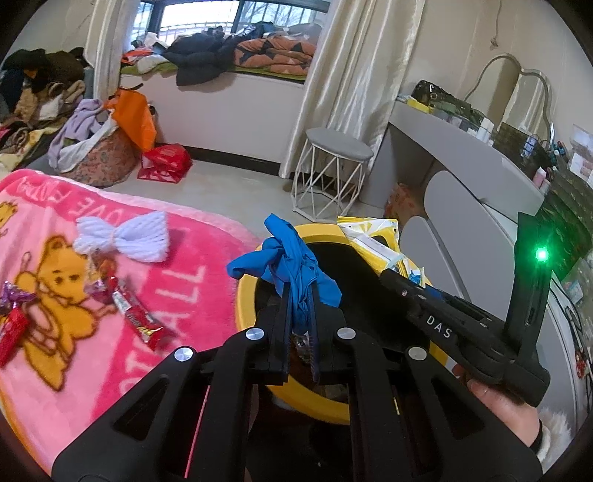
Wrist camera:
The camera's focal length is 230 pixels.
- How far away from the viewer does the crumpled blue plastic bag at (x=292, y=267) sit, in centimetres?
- 12.5cm
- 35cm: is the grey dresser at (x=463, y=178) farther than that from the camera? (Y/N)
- Y
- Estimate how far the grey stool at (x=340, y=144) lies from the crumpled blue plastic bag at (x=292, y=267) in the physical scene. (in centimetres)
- 102.4cm
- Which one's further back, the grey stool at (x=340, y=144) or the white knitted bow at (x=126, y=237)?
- the grey stool
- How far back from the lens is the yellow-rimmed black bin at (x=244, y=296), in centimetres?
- 21.2cm
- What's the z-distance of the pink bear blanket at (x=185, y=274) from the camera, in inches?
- 9.4in
